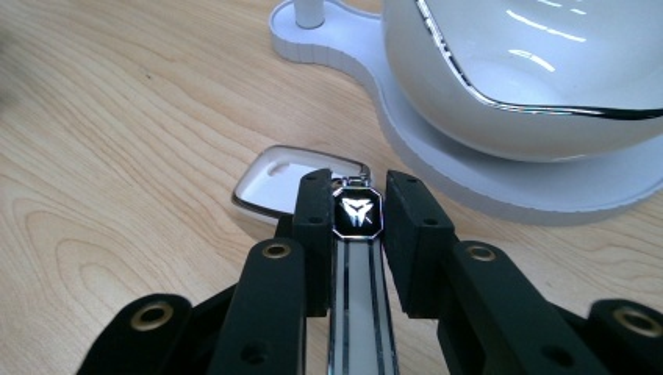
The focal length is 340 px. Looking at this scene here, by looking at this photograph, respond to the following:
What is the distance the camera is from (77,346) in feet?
0.49

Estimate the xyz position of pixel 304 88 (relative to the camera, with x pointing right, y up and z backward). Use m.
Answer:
(-0.018, 0.065, -0.223)

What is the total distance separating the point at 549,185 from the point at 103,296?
219 millimetres

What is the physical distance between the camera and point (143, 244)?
0.565 feet

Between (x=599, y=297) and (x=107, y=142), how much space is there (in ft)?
0.90

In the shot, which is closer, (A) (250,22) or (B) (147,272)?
(B) (147,272)

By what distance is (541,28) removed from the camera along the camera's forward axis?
18.3 cm

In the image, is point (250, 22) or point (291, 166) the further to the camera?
point (250, 22)

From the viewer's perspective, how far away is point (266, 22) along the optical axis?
10.29 inches

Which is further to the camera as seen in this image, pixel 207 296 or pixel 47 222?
pixel 47 222

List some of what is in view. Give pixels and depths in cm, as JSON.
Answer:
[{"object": "black octagonal badge", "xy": [357, 213], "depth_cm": 10.9}]

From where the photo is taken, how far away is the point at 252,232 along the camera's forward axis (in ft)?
0.57

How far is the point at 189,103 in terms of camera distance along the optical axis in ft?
0.73

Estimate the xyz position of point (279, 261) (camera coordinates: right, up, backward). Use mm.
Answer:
(-10, -15, -68)

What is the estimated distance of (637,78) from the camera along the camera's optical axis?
0.15 meters

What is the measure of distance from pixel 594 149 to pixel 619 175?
2.38 inches

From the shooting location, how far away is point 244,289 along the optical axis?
0.06 meters

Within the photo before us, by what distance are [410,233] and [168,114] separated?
7.63 inches
